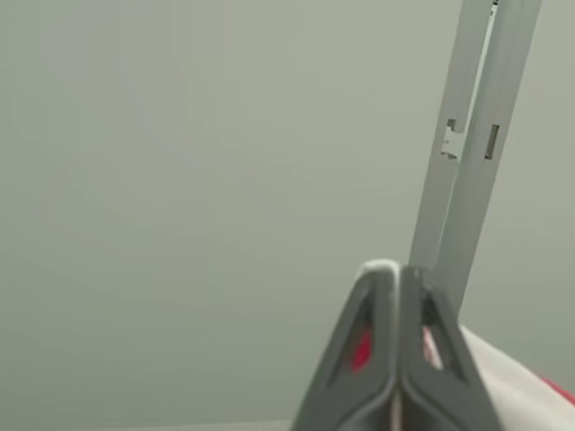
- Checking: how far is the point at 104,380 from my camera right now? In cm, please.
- 61.0 cm
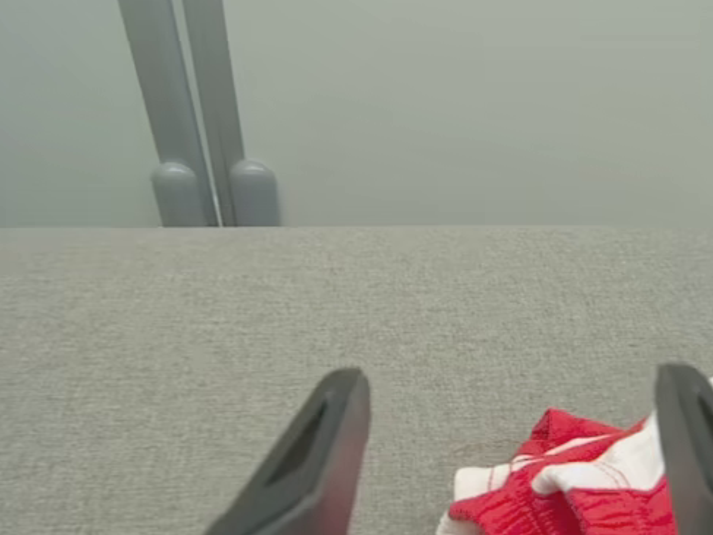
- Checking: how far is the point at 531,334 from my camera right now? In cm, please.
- 33.1 cm
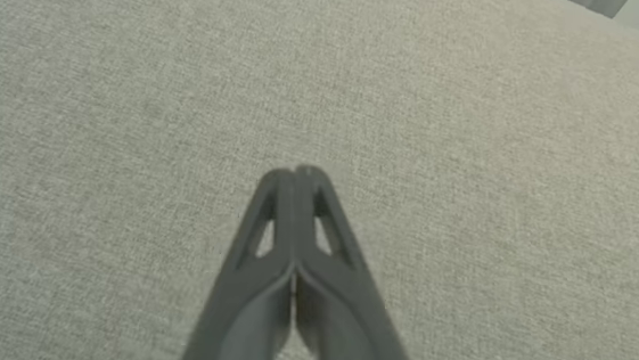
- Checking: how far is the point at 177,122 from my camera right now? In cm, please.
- 21.2 cm
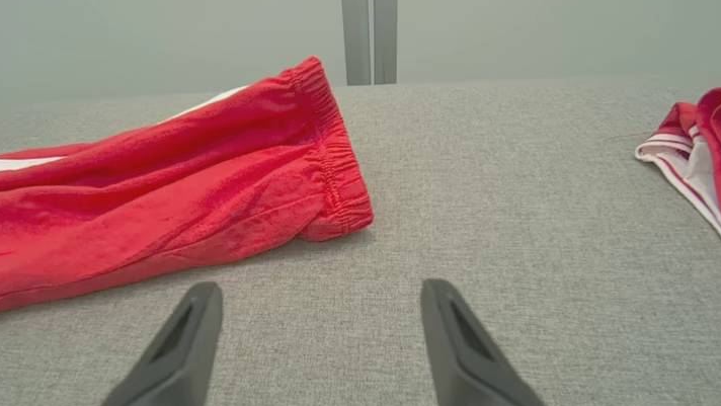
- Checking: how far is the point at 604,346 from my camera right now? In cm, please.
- 20.6 cm
